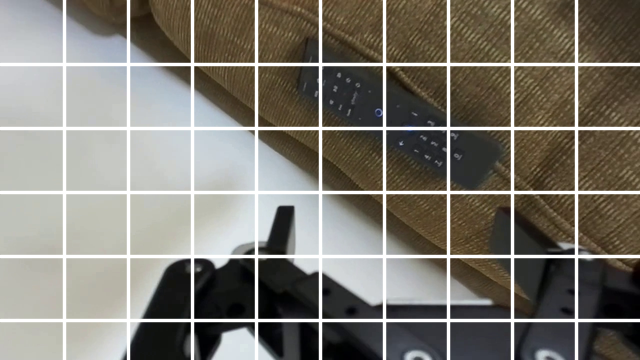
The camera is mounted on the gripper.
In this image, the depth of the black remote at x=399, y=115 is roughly 0.298 m.
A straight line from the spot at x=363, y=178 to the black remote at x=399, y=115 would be 0.094 m long.
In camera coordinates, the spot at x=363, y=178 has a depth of 0.375 m.
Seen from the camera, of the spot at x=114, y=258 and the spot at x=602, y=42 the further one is the spot at x=114, y=258.
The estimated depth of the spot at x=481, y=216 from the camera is 0.328 m.
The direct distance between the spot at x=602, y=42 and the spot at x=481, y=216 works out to 0.157 m.
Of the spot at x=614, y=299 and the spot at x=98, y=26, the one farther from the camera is the spot at x=98, y=26.
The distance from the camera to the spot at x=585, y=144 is 0.271 m.
